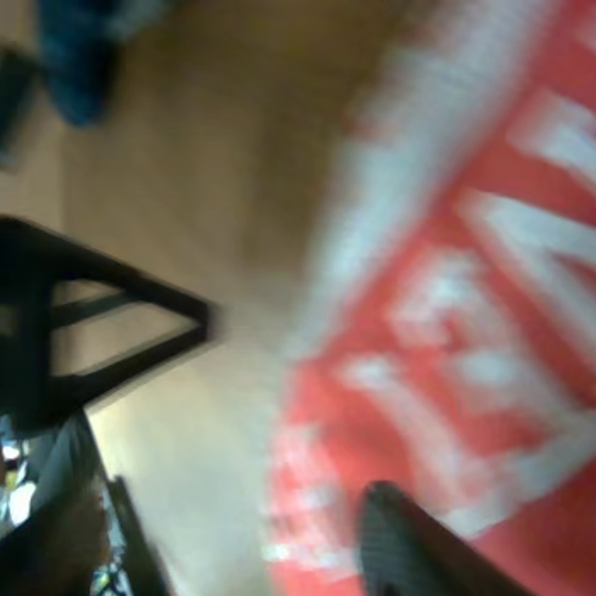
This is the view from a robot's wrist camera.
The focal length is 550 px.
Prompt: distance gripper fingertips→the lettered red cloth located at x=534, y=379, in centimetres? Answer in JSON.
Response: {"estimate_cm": 8.6}

